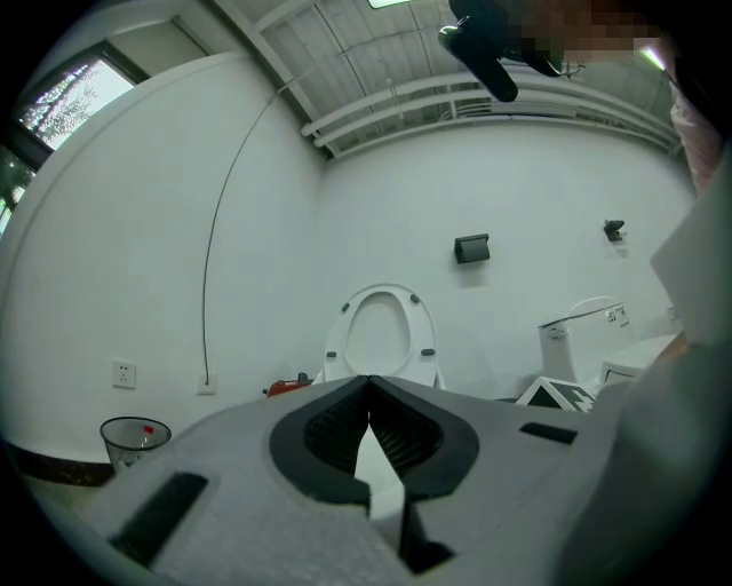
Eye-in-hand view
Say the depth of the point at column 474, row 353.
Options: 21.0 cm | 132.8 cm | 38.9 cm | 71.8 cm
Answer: 71.8 cm
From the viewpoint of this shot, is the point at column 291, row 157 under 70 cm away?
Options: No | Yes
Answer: No
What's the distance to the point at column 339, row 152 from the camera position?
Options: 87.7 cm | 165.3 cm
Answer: 165.3 cm
